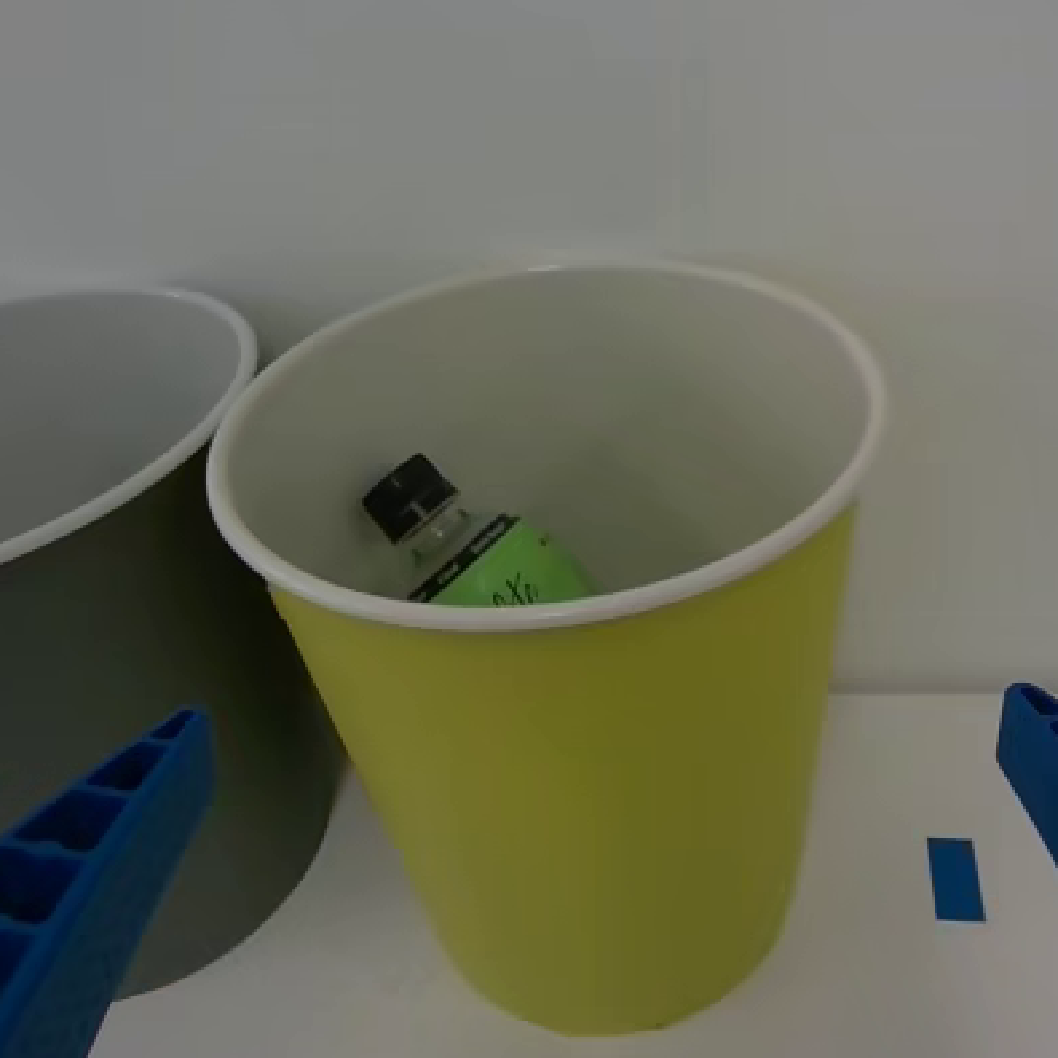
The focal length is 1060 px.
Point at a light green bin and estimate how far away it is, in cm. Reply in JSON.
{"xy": [587, 636], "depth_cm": 25.1}
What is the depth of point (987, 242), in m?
0.39
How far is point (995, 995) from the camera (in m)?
0.38
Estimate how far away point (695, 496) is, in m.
0.42
